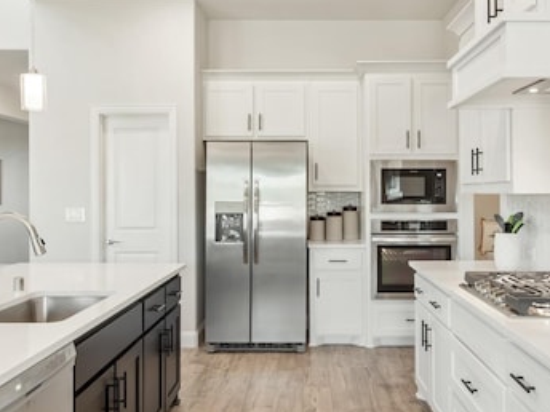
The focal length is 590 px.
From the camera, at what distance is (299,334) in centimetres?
514

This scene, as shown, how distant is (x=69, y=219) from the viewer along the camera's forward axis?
5.26 metres

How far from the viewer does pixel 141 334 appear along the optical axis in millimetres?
2833

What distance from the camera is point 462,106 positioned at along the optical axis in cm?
291

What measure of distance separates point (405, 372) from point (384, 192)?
1660 millimetres

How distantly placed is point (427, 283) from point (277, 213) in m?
1.94

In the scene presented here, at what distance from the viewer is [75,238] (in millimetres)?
5260

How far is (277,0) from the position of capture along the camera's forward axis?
17.5ft

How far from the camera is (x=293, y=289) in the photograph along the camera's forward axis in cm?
516

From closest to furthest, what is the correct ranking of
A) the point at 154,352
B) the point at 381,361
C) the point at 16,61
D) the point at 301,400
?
the point at 154,352 < the point at 301,400 < the point at 381,361 < the point at 16,61

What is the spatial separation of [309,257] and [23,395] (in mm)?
3875

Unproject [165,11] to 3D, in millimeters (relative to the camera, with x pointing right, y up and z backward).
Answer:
(-960, 1697, -5285)

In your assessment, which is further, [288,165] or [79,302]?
[288,165]

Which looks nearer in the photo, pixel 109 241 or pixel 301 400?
pixel 301 400

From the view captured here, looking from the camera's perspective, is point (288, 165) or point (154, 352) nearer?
point (154, 352)

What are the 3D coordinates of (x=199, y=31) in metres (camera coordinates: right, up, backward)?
(-0.70, 1.60, -5.51)

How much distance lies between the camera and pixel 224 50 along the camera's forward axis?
19.4 ft

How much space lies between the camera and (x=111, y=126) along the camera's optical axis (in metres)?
5.39

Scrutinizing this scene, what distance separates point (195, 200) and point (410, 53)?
256 centimetres

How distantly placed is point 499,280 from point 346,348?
2715 mm

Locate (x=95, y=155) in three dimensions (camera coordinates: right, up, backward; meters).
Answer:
(-1.59, 0.44, -5.25)

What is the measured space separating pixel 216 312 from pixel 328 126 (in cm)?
200

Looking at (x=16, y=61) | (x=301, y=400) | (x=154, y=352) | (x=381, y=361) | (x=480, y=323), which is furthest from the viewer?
(x=16, y=61)
